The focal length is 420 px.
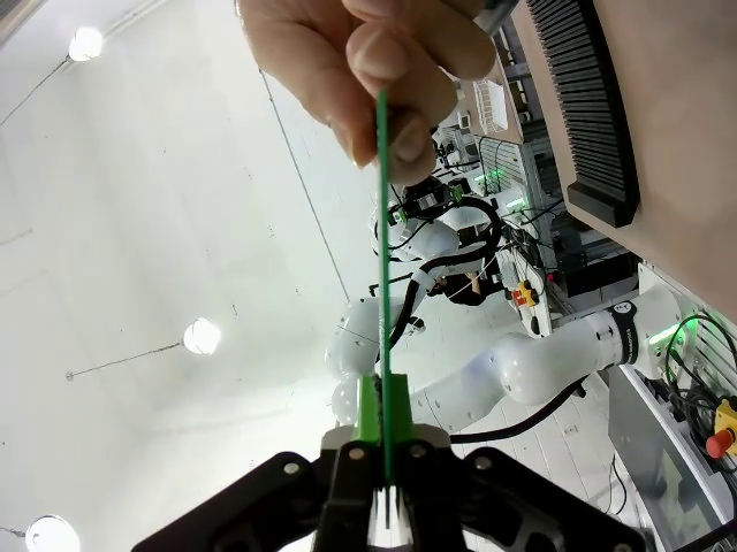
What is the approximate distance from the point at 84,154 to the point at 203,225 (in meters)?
2.131

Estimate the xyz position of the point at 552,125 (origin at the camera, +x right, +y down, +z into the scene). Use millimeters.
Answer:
(354, -312, 720)

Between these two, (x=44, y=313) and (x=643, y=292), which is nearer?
(x=643, y=292)

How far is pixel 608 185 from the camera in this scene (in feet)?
1.742

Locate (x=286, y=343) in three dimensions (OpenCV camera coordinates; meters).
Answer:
(-1.212, 0.836, 5.720)

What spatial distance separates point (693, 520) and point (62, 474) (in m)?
4.859

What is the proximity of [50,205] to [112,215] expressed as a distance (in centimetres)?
103.2

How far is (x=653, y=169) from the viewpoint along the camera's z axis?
0.425m

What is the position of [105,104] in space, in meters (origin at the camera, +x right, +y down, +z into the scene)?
(-3.657, -2.474, 4.461)

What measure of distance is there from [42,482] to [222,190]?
4.077 metres

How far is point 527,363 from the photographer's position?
695 millimetres

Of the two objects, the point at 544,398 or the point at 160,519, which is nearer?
the point at 544,398

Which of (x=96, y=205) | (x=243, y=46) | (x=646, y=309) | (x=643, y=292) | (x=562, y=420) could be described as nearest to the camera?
(x=646, y=309)

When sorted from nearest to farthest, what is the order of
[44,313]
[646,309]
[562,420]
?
1. [646,309]
2. [562,420]
3. [44,313]

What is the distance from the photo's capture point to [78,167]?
4.501 m

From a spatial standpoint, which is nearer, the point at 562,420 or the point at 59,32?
the point at 562,420

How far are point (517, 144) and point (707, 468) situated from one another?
1392 millimetres

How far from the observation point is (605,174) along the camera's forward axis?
1.743 ft

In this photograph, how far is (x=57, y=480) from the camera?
2.995m

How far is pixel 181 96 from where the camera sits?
14.758 feet

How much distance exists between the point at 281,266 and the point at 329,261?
647 mm

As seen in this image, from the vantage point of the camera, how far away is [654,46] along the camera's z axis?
318 millimetres

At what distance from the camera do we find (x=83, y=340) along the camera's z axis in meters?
4.099
